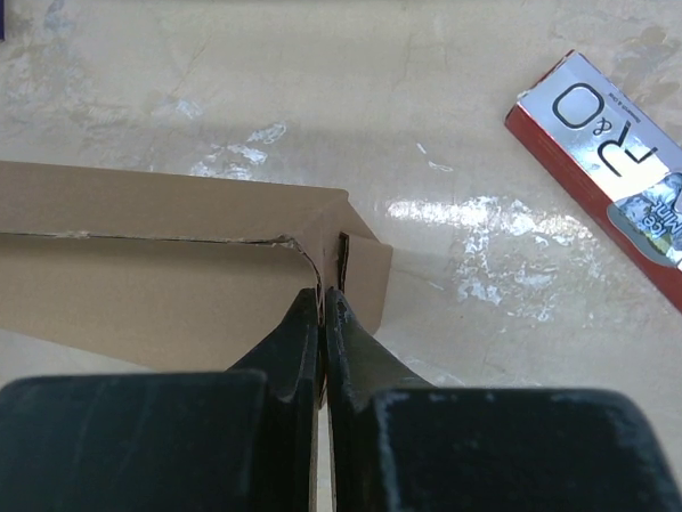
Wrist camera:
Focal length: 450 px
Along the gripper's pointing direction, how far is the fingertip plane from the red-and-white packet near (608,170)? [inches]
4.6

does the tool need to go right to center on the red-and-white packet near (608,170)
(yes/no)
Yes

